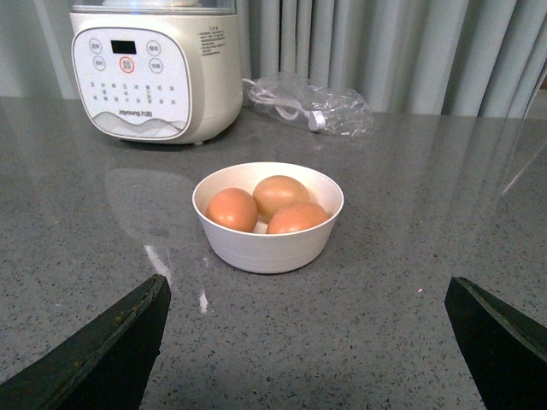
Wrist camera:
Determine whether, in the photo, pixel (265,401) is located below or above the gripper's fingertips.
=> In the photo, pixel (265,401) is below the gripper's fingertips.
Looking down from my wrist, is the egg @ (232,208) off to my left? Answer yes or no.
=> Yes.
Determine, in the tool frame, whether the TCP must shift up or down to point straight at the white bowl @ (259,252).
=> It's down in the gripper's frame.
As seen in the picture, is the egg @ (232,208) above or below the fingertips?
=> In the picture, the egg @ (232,208) is above the fingertips.
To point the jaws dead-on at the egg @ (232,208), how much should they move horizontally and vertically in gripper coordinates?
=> It's 4.1 cm left and 6.3 cm down in the gripper's frame.
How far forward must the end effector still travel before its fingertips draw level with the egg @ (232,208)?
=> 15.4 cm in the pointing direction.
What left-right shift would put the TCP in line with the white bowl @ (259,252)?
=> It comes to 1.9 cm left.
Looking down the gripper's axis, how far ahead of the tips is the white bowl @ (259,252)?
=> 11.2 cm more.
